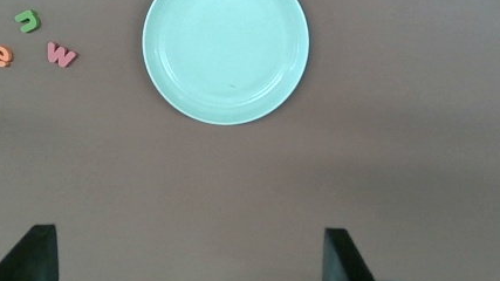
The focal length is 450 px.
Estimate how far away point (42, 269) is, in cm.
13.8
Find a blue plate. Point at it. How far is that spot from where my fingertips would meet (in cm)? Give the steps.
Where the fingertips would meet: at (194, 238), depth ≈ 16.4 cm
Blue plate: at (225, 29), depth ≈ 56.0 cm
Ahead = object depth − fingertip depth = 56.0 − 16.4 = 39.6 cm
Right of the fingertips ≈ 1.2 cm
Down from the fingertips ≈ -11.3 cm
Distance = √(ahead² + right² + down²) = √(39.6² + 1.2² + (-11.3)²) = 41.2 cm
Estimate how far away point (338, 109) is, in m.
0.577
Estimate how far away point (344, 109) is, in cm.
57.7
